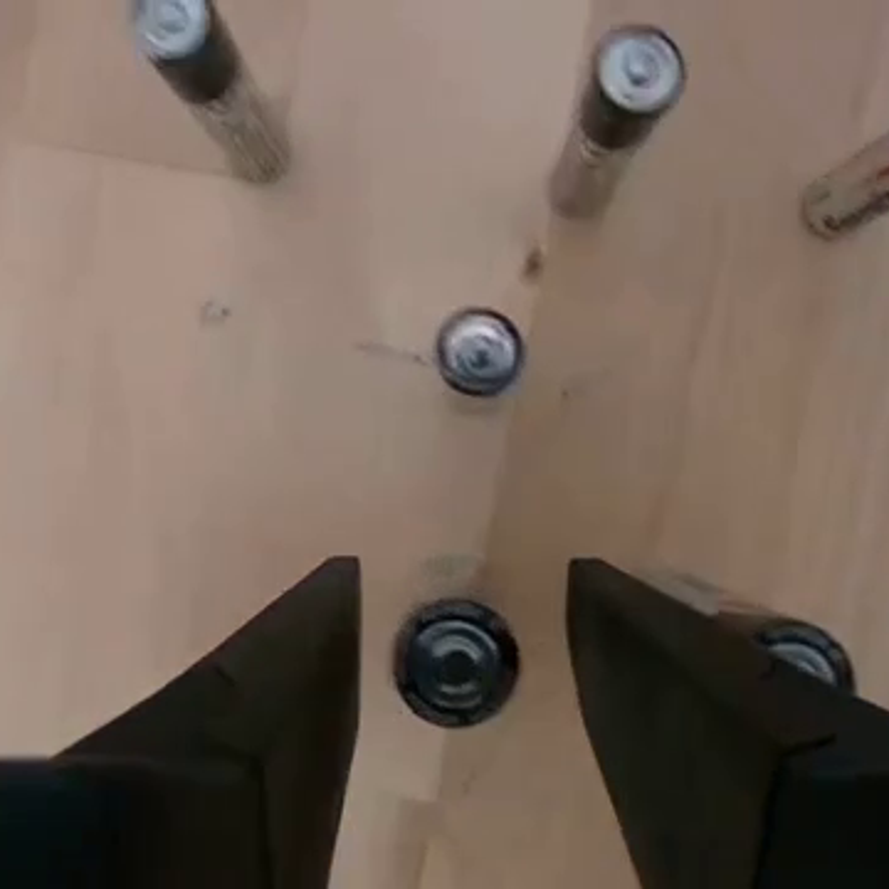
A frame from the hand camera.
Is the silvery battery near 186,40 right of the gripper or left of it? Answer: left
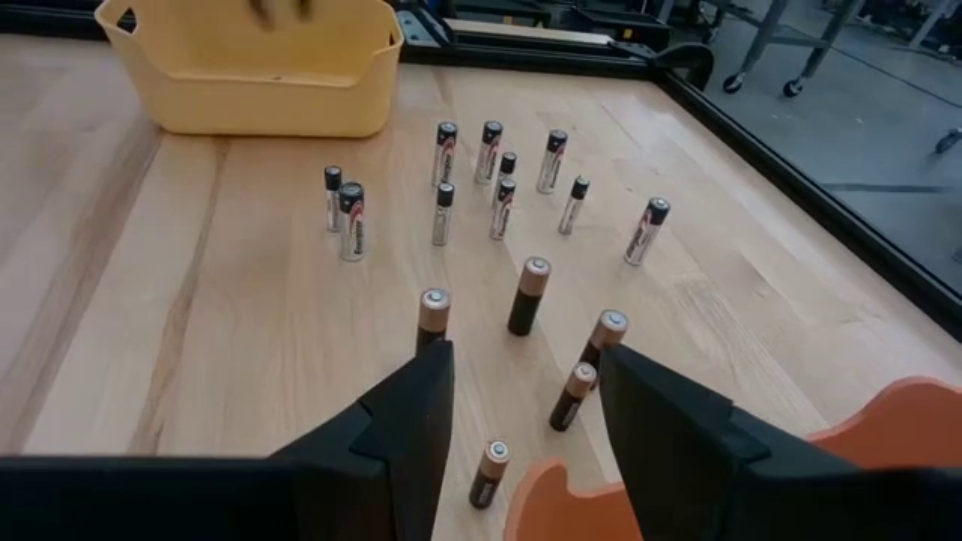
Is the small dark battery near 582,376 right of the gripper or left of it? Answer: right
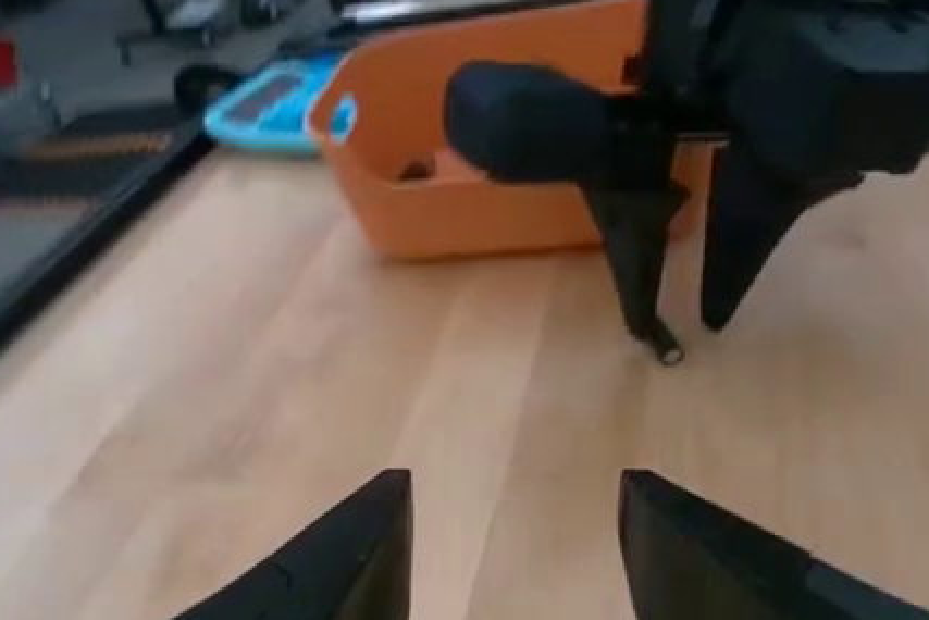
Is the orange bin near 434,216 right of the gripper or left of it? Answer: left
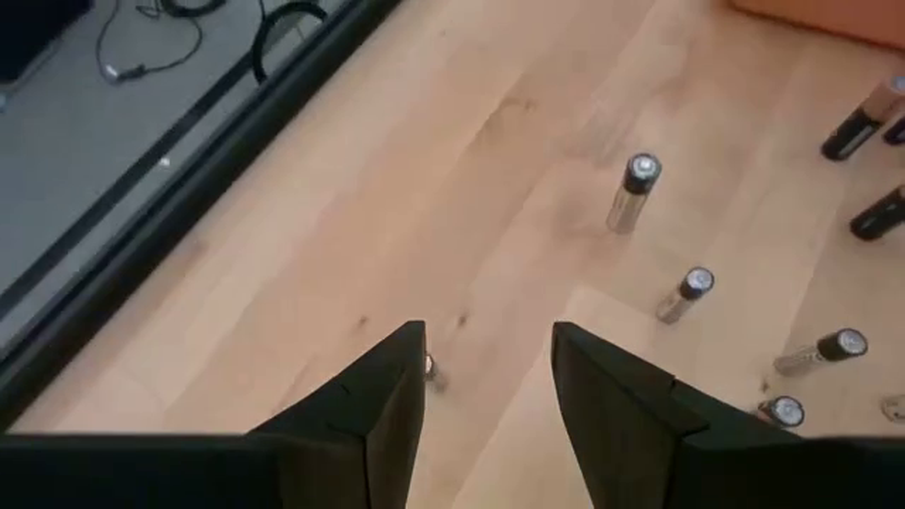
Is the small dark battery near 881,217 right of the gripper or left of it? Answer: right
